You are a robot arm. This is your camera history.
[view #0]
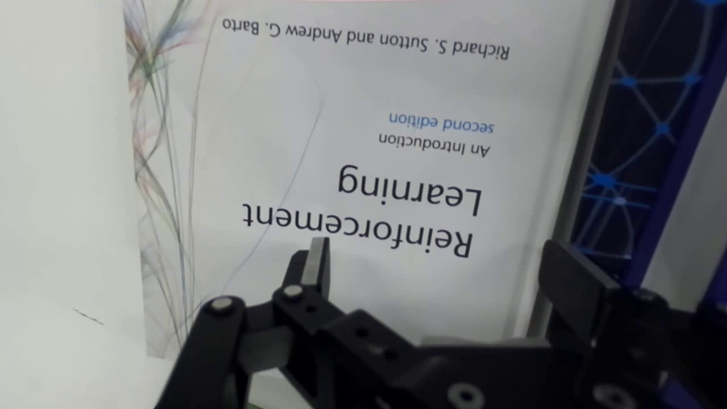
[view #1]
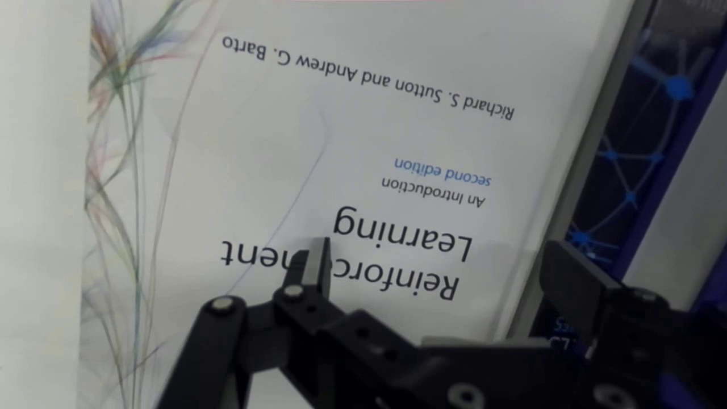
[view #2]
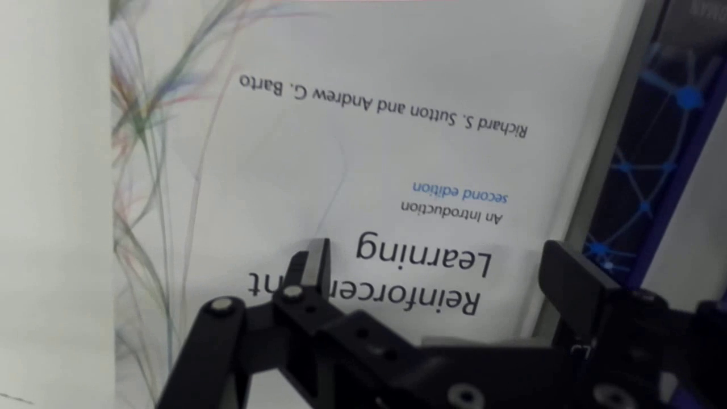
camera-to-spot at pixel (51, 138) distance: 16.6 centimeters.
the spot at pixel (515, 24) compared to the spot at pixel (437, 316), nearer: The spot at pixel (515, 24).
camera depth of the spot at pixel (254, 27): 13.0 centimeters.
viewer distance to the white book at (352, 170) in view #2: 14.9 centimeters.
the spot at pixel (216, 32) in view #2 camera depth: 12.9 centimeters.
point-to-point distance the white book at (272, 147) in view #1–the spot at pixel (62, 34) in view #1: 7.7 centimeters.
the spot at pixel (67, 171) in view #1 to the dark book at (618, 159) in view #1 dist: 20.9 centimeters.
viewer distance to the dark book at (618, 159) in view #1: 15.1 centimeters.
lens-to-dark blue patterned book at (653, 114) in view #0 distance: 13.5 centimeters.
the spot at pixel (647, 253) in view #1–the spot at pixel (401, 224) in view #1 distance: 10.5 centimeters.
